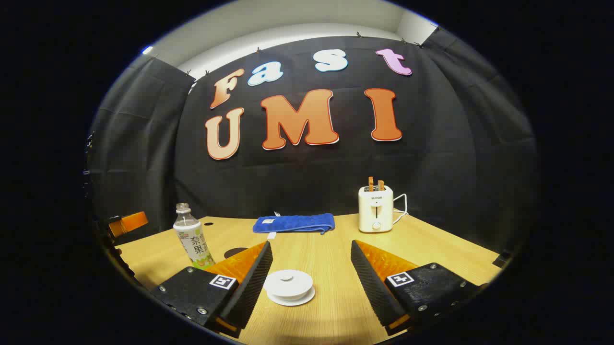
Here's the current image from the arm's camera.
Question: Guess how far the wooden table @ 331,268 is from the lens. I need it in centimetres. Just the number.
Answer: 31.4

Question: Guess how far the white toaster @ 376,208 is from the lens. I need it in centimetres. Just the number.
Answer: 49.8

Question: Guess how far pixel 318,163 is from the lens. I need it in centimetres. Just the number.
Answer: 77.2

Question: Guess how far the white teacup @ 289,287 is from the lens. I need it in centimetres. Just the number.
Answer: 18.5

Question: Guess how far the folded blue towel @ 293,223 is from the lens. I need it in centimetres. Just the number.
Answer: 63.8

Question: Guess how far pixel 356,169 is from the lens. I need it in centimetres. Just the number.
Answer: 75.5

